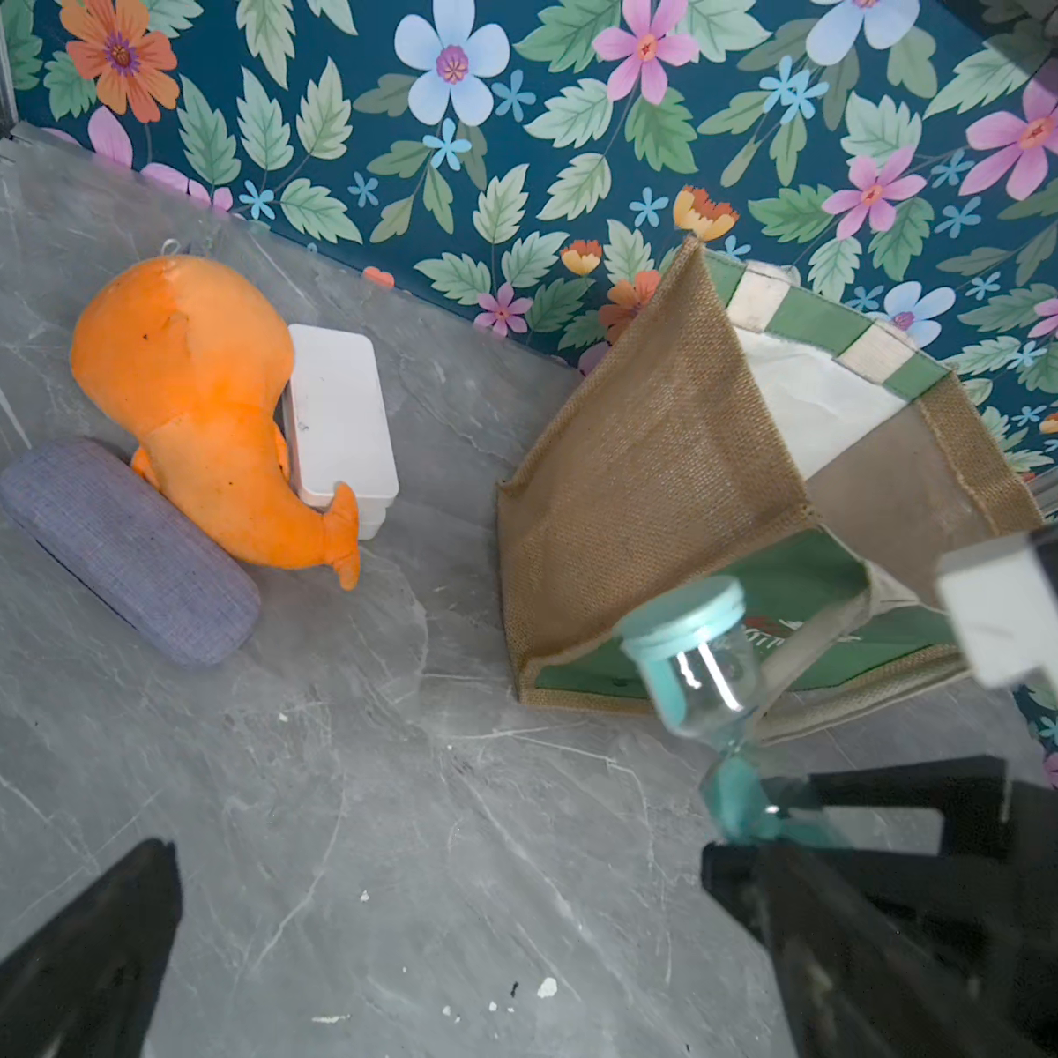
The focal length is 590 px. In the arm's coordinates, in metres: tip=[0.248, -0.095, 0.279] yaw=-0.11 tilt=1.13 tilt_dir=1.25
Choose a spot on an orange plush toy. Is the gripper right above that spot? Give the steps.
Orange plush toy: at (180, 343)
Going straight down, the gripper lands at: (258, 941)
Offset right in the image: about -0.111 m
Offset up in the image: about 0.264 m
Image right, in the arm's axes = (cos(yaw), sin(yaw)) = (cos(-0.11), sin(-0.11)) = (0.994, -0.110)
Image up, in the arm's axes = (-sin(yaw), cos(yaw)) = (0.110, 0.994)
Move = offset right * image right + offset up * image up = -0.111 * (0.994, -0.110) + 0.264 * (0.110, 0.994) = (-0.081, 0.275) m
Goal = tip + move = (0.248, -0.095) + (-0.081, 0.275) = (0.167, 0.180) m
Length of the move = sqrt((-0.081)^2 + 0.275^2) = 0.287 m
Lined up (within 0.02 m)? 0.287 >= 0.02, so no
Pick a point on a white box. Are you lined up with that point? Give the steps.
White box: at (332, 398)
Going straight down, the gripper lands at: (258, 941)
Offset right in the image: about -0.019 m, after correcting for the viewing angle (in raw pixels, the point is right of the landing spot)
Offset up in the image: about 0.294 m
Image right, in the arm's axes = (cos(yaw), sin(yaw)) = (cos(-0.11), sin(-0.11)) = (0.994, -0.110)
Image up, in the arm's axes = (-sin(yaw), cos(yaw)) = (0.110, 0.994)
Move = offset right * image right + offset up * image up = -0.019 * (0.994, -0.110) + 0.294 * (0.110, 0.994) = (0.013, 0.294) m
Goal = tip + move = (0.248, -0.095) + (0.013, 0.294) = (0.261, 0.199) m
Length of the move = sqrt(0.013^2 + 0.294^2) = 0.294 m
Lined up (within 0.02 m)? 0.294 >= 0.02, so no
